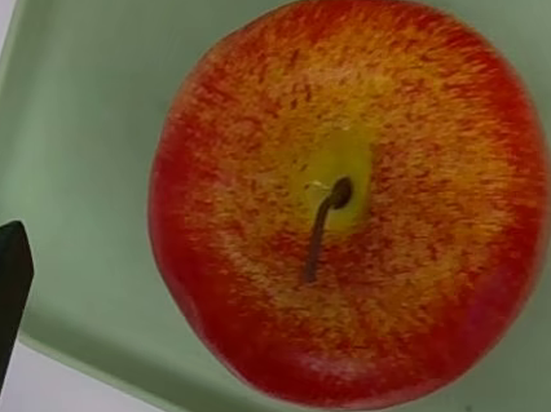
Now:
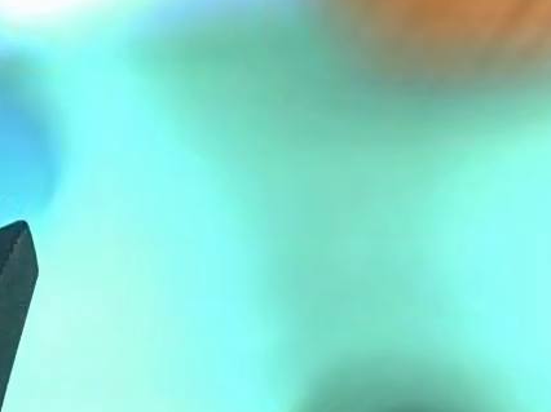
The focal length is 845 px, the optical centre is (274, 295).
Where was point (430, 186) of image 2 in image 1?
out of view
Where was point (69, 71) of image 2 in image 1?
out of view
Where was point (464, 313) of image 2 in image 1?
out of view
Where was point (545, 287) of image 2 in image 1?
out of view
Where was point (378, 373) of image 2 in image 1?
out of view
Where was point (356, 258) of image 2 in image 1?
out of view
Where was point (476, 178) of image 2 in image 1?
out of view
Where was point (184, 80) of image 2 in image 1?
out of view
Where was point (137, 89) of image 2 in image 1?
out of view
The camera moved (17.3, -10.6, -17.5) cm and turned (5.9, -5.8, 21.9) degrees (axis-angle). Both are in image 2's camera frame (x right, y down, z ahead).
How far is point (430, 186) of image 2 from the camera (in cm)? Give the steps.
Match in image 1: out of view, so can't triangulate
Estimated depth: about 30.3 cm
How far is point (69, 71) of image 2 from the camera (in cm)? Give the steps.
Match in image 1: out of view, so can't triangulate
Estimated depth: about 34.5 cm
